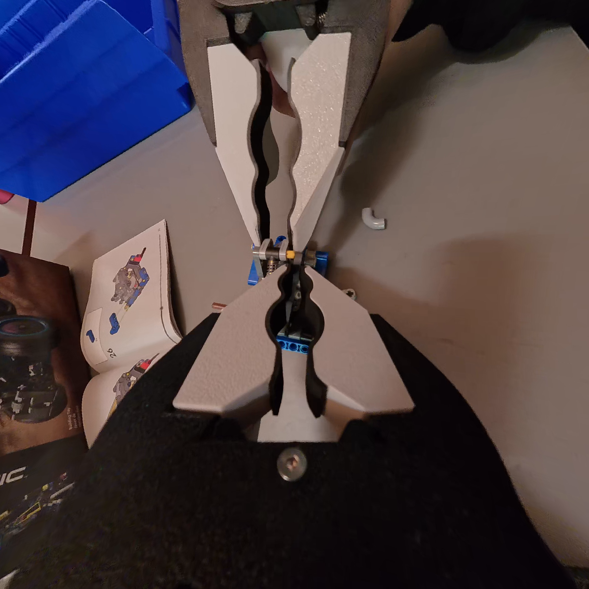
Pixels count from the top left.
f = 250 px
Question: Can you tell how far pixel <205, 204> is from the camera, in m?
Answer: 0.245

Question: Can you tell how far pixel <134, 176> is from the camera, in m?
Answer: 0.293

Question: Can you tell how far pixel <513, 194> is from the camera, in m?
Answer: 0.158

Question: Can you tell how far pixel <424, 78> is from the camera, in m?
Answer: 0.195

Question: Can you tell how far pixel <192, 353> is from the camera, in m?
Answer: 0.079

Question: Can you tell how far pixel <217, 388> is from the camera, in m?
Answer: 0.069

